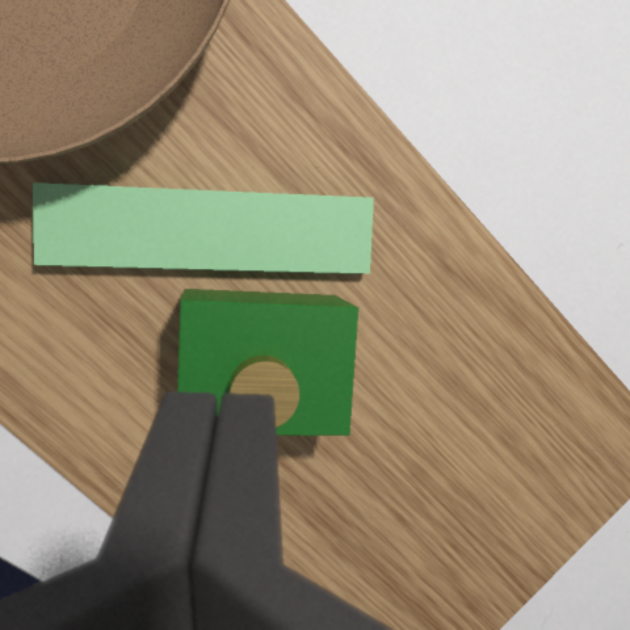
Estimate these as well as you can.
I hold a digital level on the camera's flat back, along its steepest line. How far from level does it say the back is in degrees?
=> 12 deg
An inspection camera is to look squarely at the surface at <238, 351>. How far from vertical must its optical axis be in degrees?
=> 0 deg
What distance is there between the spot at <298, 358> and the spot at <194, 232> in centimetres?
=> 7 cm
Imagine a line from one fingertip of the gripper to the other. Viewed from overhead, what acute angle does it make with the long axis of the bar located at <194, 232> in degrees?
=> 0 deg
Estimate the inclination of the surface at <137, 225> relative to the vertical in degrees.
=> 90 deg
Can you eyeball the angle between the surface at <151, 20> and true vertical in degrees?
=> 58 deg
